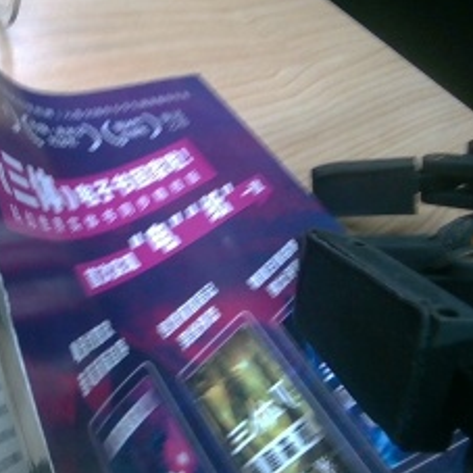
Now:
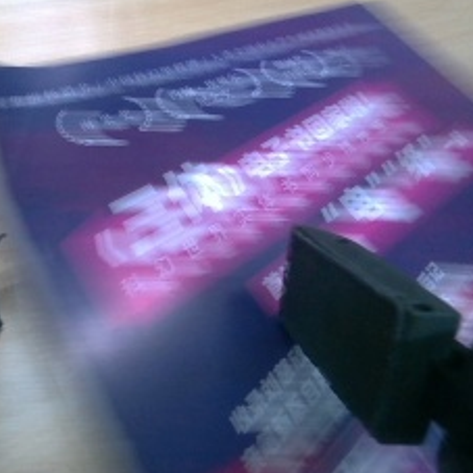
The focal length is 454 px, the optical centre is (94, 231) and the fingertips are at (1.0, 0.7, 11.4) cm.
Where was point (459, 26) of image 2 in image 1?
[258, 96]
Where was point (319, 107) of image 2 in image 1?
[147, 159]
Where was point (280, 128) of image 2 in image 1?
[110, 172]
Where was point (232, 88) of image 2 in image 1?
[78, 138]
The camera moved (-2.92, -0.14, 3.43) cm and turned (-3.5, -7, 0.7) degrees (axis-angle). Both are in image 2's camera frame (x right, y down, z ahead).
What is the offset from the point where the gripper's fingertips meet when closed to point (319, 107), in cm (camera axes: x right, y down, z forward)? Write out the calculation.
Match in image 1: (147, 159)
Lens distortion: small
With the camera's turn undone = (147, 159) rotated by (3.5, 7, -0.7) degrees = (204, 127)
Disparity in x = 204 − 319 = -115 px
Pixels from centre = 204 − 94 = 110 px
Depth = (focal length × move right − pixels from centre × move ahead) ÷ disparity = (454 × (-2.92) − 110 × 3.43) ÷ (-115) = (-1325.68 − 377.3) ÷ (-115) = -1702.98 ÷ (-115) = 14.8 cm
Right of the camera = (x − centre x) × depth ÷ focal length = (319 − 94) × 14.8 ÷ 454 = 7.3 cm
Down from the camera = (y − centre y) × depth ÷ focal length = (107 − 231) × 14.8 ÷ 454 = -4.0 cm
From the fingertips = (right, down, depth) − fingertips = (7.3, -4.0, 14.8) − (1.0, 0.7, 11.4) = (6.3, -4.7, 3.4) cm
Is that point where the fingertips would close? no
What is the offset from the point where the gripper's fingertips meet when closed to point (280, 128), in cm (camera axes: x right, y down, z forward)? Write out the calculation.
Match in image 1: (110, 172)
Lens distortion: small
With the camera's turn undone = (110, 172) rotated by (3.5, 7, -0.7) degrees = (166, 142)
Disparity in x = 166 − 280 = -114 px
Pixels from centre = 166 − 94 = 72 px
Depth = (focal length × move right − pixels from centre × move ahead) ÷ disparity = (454 × (-2.92) − 72 × 3.43) ÷ (-114) = (-1325.68 − 246.96) ÷ (-114) = -1572.64 ÷ (-114) = 13.8 cm
Right of the camera = (x − centre x) × depth ÷ focal length = (280 − 94) × 13.8 ÷ 454 = 5.7 cm
Down from the camera = (y − centre y) × depth ÷ focal length = (128 − 231) × 13.8 ÷ 454 = -3.1 cm
From the fingertips = (right, down, depth) − fingertips = (5.7, -3.1, 13.8) − (1.0, 0.7, 11.4) = (4.7, -3.8, 2.4) cm
Is that point where the fingertips would close? no
